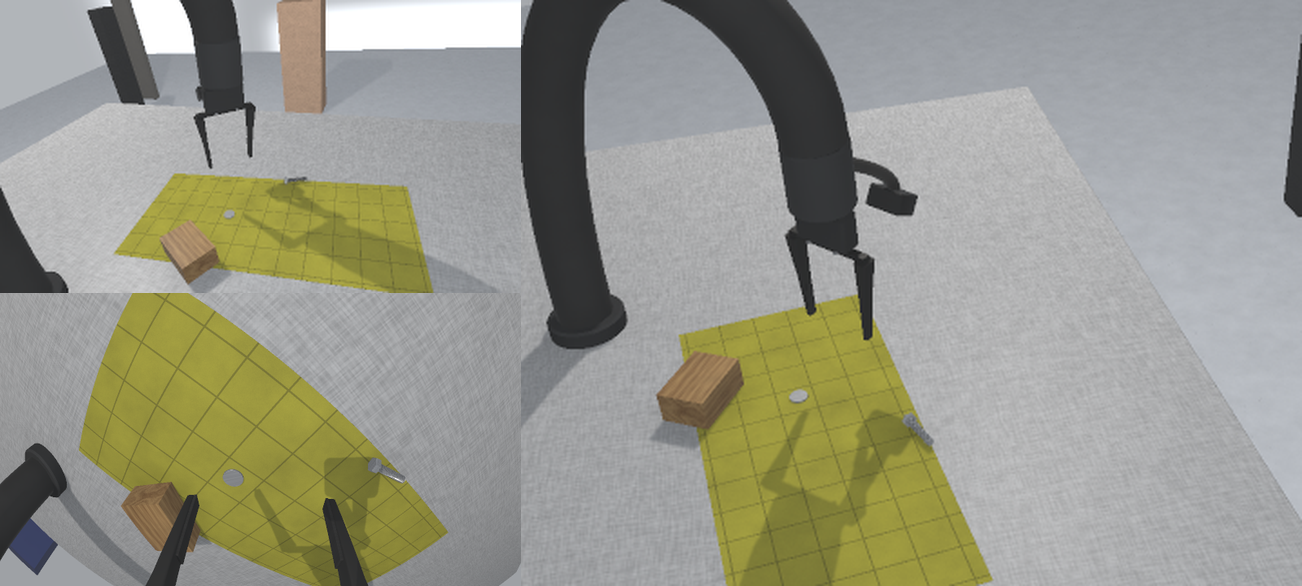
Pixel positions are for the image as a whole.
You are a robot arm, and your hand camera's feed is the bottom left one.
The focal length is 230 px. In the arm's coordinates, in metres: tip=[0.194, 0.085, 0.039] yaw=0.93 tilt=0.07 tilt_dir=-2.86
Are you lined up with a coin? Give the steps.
Coin: at (233, 477)
Spot straight below the gripper: (268, 437)
Gap right in the picture ≈ -0.031 m
Gap up in the picture ≈ -0.044 m
Picture right, in the arm's axes = (cos(yaw), sin(yaw)) = (cos(0.93), sin(0.93)) = (0.598, 0.802)
Picture up, in the arm's axes = (-sin(yaw), cos(yaw)) = (-0.802, 0.598)
Move = gap right · picture right + gap up · picture up = -0.031 · (0.598, 0.802) + (-0.044) · (-0.802, 0.598) = (0.017, -0.051) m
Target = tip + move = (0.194, 0.085) + (0.017, -0.051) = (0.211, 0.034) m
Length of the move = √(0.017² + (-0.051)²) = 0.054 m
Lined up (within 0.02 m)? 0.054 ≥ 0.02, so no
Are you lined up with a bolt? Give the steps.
Bolt: at (387, 472)
Spot straight below the gripper: (268, 437)
Gap right in the picture ≈ 0.111 m
Gap up in the picture ≈ -0.023 m
Picture right, in the arm's axes = (cos(yaw), sin(yaw)) = (cos(0.93), sin(0.93)) = (0.598, 0.802)
Picture up, in the arm's axes = (-sin(yaw), cos(yaw)) = (-0.802, 0.598)
Move = gap right · picture right + gap up · picture up = 0.111 · (0.598, 0.802) + (-0.023) · (-0.802, 0.598) = (0.085, 0.075) m
Target = tip + move = (0.194, 0.085) + (0.085, 0.075) = (0.279, 0.160) m
Length of the move = √(0.085² + 0.075²) = 0.113 m
Lined up (within 0.02 m)? 0.113 ≥ 0.02, so no
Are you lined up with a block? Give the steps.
Block: at (156, 513)
Spot straight below the gripper: (268, 437)
Gap right in the picture ≈ -0.105 m
Gap up in the picture ≈ -0.072 m
Picture right, in the arm's axes = (cos(yaw), sin(yaw)) = (cos(0.93), sin(0.93)) = (0.598, 0.802)
Picture up, in the arm's axes = (-sin(yaw), cos(yaw)) = (-0.802, 0.598)
Move = gap right · picture right + gap up · picture up = -0.105 · (0.598, 0.802) + (-0.072) · (-0.802, 0.598) = (-0.005, -0.127) m
Target = tip + move = (0.194, 0.085) + (-0.005, -0.127) = (0.189, -0.042) m
Length of the move = √((-0.005)² + (-0.127)²) = 0.127 m
Lined up (within 0.02 m)? 0.127 ≥ 0.02, so no
